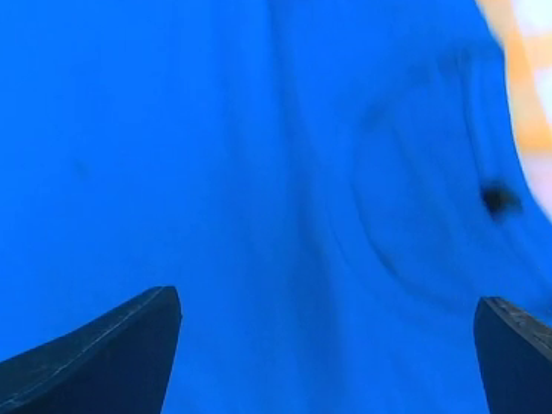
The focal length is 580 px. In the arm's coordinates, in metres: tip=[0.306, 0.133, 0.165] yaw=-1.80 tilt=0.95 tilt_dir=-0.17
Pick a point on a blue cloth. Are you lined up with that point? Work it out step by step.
Blue cloth: pixel (229, 94)
Going straight down, the gripper lands at: (350, 299)
Offset right in the picture ~ -0.065 m
Offset up in the picture ~ 0.107 m
Picture right, in the arm's axes = (cos(yaw), sin(yaw)) = (cos(-1.80), sin(-1.80)) = (-0.227, -0.974)
Picture up, in the arm's axes = (-sin(yaw), cos(yaw)) = (0.974, -0.227)
Move = offset right * picture right + offset up * picture up = -0.065 * (-0.227, -0.974) + 0.107 * (0.974, -0.227) = (0.119, 0.039) m
Target = tip + move = (0.306, 0.133) + (0.119, 0.039) = (0.425, 0.172) m
Length of the move = sqrt(0.119**2 + 0.039**2) = 0.125 m
Lined up (within 0.02 m)? 0.125 >= 0.02, so no
